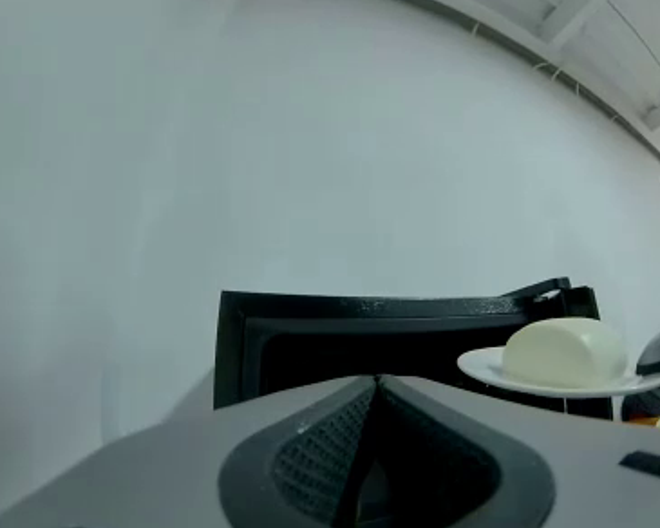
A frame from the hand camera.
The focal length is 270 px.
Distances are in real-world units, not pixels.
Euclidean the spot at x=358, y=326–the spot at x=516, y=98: 159cm
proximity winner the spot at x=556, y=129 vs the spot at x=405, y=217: the spot at x=405, y=217
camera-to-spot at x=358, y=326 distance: 26cm
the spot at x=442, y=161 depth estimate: 85cm
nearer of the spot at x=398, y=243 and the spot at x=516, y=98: the spot at x=398, y=243
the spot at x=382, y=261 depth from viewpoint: 71cm
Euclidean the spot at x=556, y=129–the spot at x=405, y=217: 129cm
